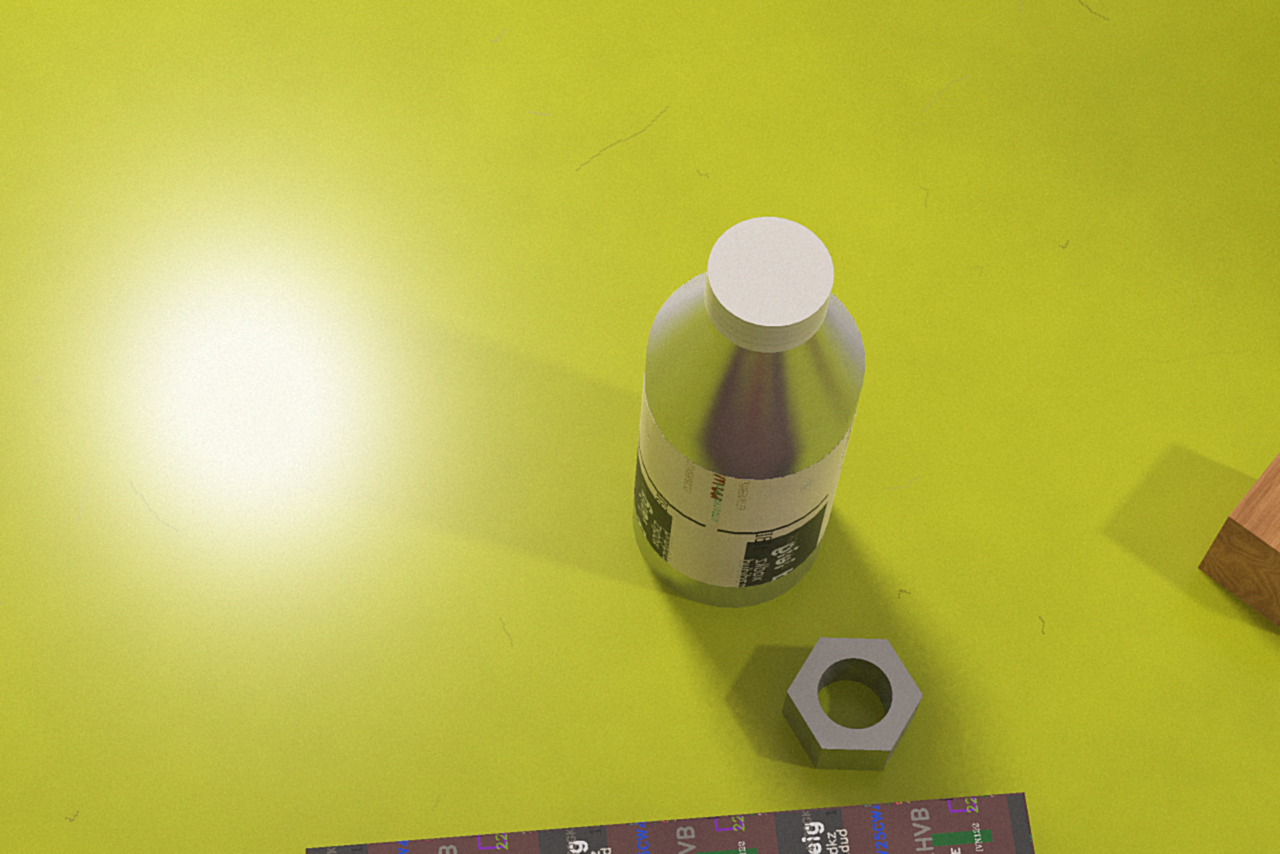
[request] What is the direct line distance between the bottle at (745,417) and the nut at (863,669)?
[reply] The distance of the bottle at (745,417) from the nut at (863,669) is about 10.9 centimetres.
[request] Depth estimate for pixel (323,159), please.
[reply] Pixel (323,159) lies at roughly 76.3 centimetres from the camera.
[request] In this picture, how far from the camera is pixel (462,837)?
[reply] Pixel (462,837) is at a depth of 63.0 centimetres.
